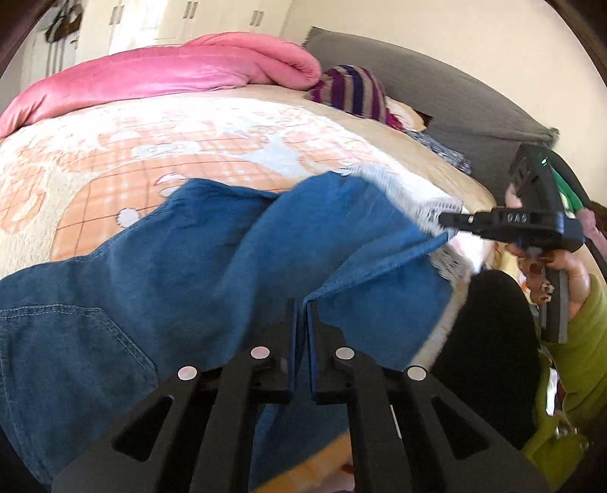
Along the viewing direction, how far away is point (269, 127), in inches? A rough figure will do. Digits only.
17
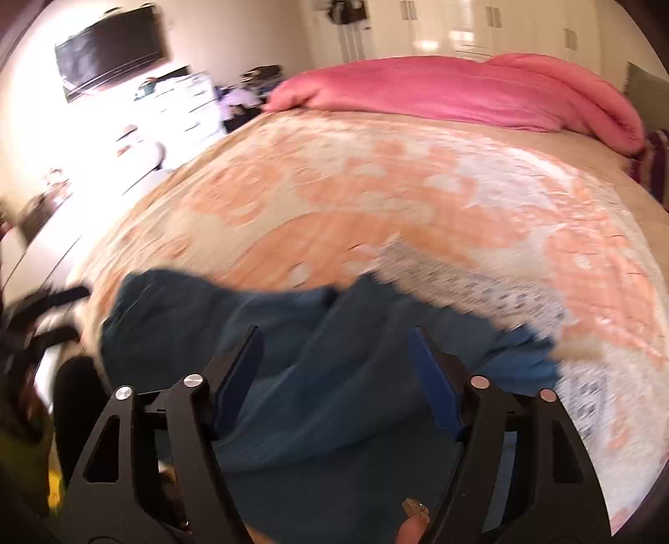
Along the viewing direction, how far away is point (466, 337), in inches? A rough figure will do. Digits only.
7
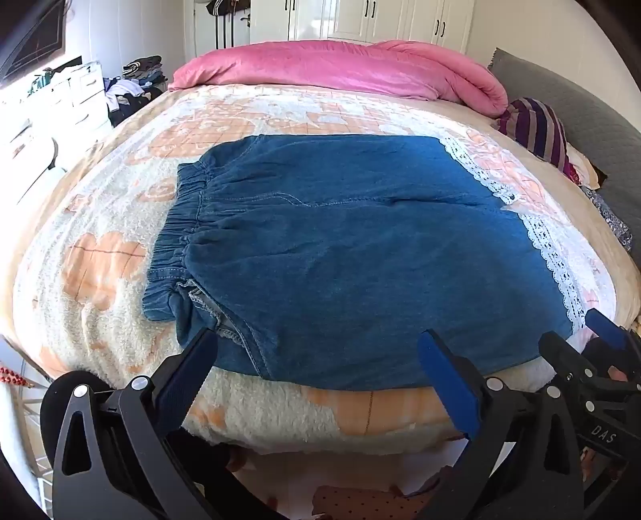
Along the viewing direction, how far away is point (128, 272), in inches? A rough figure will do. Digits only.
7
